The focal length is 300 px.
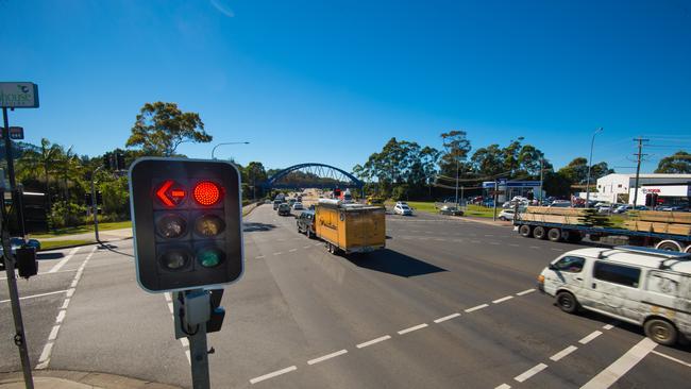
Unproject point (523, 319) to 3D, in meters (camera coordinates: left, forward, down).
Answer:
(-4.86, 8.12, 3.41)

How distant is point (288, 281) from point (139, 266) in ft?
31.6

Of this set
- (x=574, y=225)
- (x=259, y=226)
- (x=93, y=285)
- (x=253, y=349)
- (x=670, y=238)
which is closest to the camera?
(x=253, y=349)

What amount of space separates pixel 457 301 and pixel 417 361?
12.7 ft

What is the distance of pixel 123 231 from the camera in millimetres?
25938

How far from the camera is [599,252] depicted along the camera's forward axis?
26.8ft

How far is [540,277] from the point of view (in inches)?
369

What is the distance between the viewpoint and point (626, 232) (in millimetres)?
16562

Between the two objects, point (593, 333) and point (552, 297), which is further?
point (552, 297)

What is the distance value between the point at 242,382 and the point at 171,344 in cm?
251

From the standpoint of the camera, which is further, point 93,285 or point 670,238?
point 670,238

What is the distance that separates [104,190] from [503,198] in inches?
3175

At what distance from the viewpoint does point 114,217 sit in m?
35.5

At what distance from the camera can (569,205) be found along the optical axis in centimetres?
4938

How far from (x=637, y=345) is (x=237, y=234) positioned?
9.06m

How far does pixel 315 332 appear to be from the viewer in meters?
7.45

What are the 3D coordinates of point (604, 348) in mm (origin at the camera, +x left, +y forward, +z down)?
(-5783, 6648, 3432)

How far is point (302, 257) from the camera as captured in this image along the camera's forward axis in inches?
617

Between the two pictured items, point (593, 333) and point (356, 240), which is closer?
point (593, 333)

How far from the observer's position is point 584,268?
8.18 meters

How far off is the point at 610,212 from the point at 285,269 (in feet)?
163

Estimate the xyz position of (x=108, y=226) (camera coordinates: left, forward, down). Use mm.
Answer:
(23098, 29062, 3166)

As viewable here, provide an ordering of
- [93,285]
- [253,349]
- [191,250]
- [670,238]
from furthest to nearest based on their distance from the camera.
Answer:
[670,238]
[93,285]
[253,349]
[191,250]
